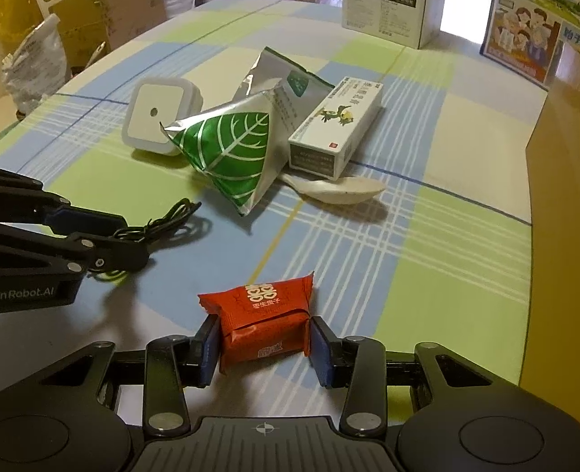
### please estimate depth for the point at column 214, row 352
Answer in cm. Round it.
11 centimetres.

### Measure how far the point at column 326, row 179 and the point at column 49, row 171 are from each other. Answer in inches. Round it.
10 inches.

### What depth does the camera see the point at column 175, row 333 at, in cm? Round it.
17 centimetres.

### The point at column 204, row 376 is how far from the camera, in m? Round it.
0.09 metres.

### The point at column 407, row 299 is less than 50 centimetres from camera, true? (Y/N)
Y.

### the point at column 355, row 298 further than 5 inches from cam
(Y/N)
Y.

